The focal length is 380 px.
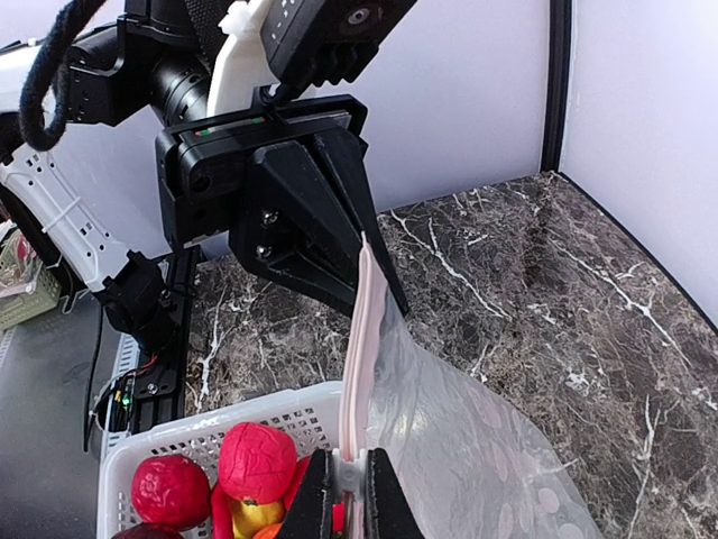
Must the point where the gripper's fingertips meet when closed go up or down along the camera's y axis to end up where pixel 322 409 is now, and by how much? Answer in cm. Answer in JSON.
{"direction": "down", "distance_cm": 6.6}

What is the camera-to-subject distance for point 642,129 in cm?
44.4

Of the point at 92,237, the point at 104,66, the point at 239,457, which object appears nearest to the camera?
the point at 104,66

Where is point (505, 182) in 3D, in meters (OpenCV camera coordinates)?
(0.292, -0.164, 0.664)

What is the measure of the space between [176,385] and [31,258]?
17.61 inches

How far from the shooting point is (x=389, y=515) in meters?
0.06

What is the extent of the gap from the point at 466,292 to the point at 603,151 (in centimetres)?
38.0

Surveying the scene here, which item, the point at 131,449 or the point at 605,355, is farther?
the point at 605,355

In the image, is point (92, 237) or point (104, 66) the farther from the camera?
point (92, 237)

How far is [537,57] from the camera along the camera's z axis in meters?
0.57

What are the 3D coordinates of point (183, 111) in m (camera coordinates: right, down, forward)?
(-0.082, -0.079, 0.168)

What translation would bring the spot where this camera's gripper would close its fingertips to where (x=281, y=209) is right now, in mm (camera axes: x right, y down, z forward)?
(-25, -74, 44)

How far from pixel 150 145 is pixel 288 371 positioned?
42.2 cm

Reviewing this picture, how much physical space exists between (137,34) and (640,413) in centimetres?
55.4

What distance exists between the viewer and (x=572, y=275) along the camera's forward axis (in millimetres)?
482

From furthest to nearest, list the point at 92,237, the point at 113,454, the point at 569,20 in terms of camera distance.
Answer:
the point at 569,20, the point at 92,237, the point at 113,454

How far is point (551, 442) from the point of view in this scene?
33.0 cm

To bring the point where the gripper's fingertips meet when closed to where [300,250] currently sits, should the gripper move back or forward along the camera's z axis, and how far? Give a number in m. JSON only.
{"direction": "forward", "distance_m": 0.074}

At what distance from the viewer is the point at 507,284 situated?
493 mm

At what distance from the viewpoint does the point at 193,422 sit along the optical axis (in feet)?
0.99

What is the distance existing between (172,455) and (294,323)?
250 mm

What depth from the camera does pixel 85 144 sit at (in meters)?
0.51

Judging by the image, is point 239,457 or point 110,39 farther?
point 239,457

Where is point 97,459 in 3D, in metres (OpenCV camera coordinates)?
(-0.328, 0.247, 0.385)

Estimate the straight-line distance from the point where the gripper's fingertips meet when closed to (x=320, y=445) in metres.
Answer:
0.27

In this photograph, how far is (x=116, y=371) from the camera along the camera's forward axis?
0.48 meters

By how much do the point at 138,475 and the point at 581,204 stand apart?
0.73 meters
